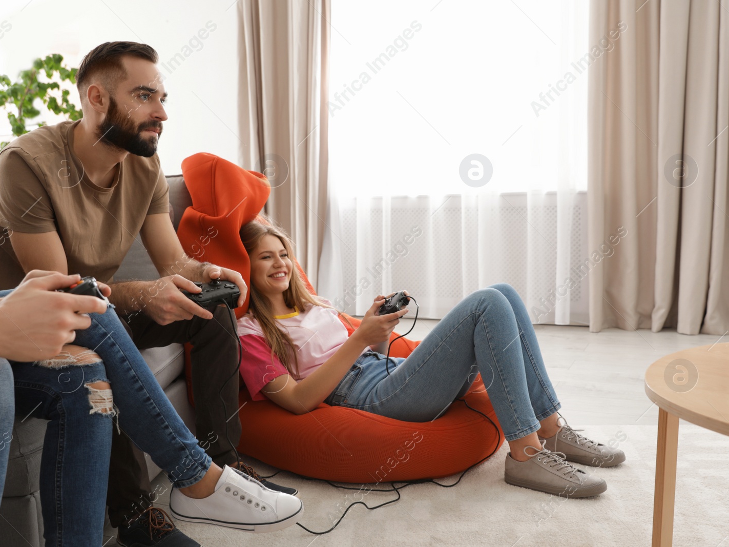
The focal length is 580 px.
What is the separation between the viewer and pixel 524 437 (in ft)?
4.44

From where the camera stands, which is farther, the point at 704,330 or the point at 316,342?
the point at 704,330

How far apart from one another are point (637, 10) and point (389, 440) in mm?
2533

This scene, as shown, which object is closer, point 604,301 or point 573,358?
point 573,358

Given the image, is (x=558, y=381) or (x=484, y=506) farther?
(x=558, y=381)

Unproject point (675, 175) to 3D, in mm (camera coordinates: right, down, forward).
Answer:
(1522, -481, 2790)

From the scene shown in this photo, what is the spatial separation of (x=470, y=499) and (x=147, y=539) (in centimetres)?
71

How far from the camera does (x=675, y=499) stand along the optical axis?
4.37ft

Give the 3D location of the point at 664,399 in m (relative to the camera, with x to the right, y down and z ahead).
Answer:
(0.48, 0.20, 0.91)

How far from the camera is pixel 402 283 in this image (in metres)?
3.43

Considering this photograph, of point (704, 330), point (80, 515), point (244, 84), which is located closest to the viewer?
point (80, 515)

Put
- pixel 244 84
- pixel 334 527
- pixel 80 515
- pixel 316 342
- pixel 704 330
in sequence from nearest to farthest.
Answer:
pixel 80 515 → pixel 334 527 → pixel 316 342 → pixel 704 330 → pixel 244 84

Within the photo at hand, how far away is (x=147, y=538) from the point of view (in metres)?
1.08

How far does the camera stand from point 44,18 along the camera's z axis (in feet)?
12.0

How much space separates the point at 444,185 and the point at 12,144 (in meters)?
2.31

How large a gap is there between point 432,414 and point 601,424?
678 millimetres

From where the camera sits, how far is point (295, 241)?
11.4 feet

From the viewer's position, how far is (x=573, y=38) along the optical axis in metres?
2.92

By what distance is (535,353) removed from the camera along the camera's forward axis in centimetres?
145

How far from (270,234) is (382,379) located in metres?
0.53

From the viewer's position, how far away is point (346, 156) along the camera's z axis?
340cm

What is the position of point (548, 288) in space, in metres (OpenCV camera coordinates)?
(1.01, 0.08, 3.14)

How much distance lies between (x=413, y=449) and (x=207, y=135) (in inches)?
113
